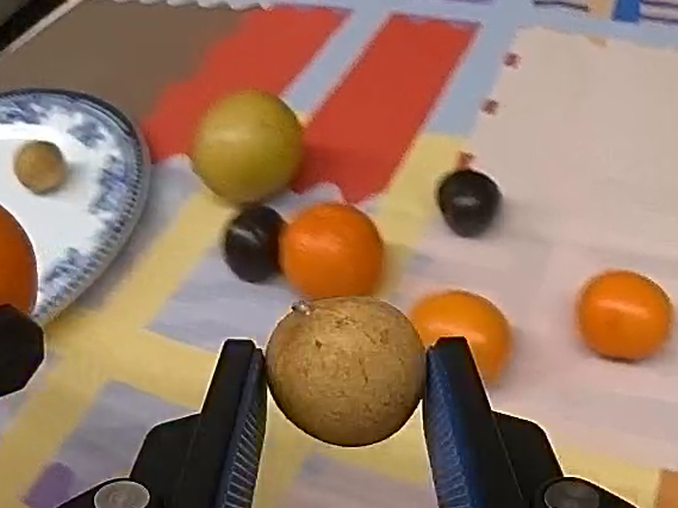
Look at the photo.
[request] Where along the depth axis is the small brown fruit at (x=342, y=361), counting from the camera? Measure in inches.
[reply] 4.2 inches
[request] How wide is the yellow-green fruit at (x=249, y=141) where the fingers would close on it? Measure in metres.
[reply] 0.048 metres
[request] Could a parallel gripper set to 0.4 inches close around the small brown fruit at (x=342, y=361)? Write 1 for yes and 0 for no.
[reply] 0
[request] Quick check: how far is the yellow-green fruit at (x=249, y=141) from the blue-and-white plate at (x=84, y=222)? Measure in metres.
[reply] 0.089 metres
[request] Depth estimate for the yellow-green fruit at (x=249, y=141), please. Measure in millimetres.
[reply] 312 millimetres
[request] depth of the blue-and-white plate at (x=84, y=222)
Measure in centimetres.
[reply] 32.4 centimetres
